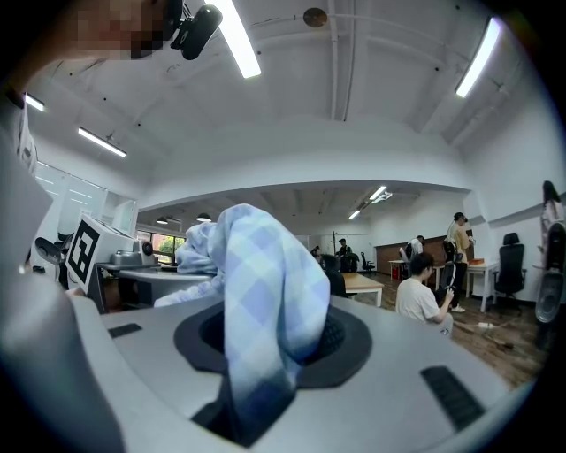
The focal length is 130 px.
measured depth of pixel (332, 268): 109.9 cm.
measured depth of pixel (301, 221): 655.2 cm.
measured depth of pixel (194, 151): 244.1 cm.
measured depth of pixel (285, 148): 190.1 cm.
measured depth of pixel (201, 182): 219.1 cm.
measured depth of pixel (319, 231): 622.1 cm.
